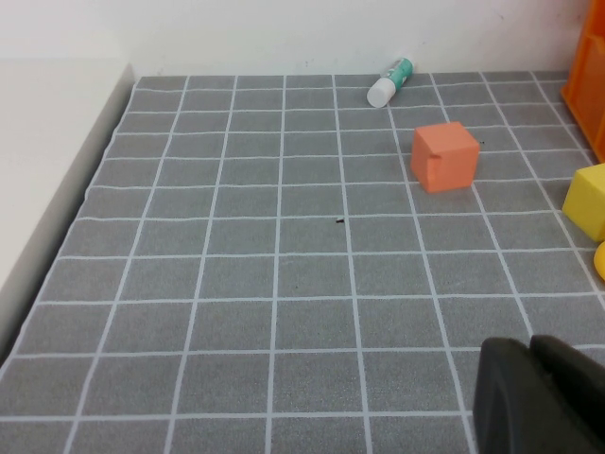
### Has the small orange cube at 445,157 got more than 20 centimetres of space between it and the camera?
yes

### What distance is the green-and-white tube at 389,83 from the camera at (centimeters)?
52.7 centimetres

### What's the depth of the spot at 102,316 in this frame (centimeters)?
34.6 centimetres

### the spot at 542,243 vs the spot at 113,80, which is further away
the spot at 113,80

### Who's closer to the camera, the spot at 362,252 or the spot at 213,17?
the spot at 362,252

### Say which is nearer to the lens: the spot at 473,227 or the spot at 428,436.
the spot at 428,436

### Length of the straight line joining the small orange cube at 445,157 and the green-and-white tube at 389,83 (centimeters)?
14.0 centimetres

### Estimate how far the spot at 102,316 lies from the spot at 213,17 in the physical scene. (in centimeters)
33.2 centimetres

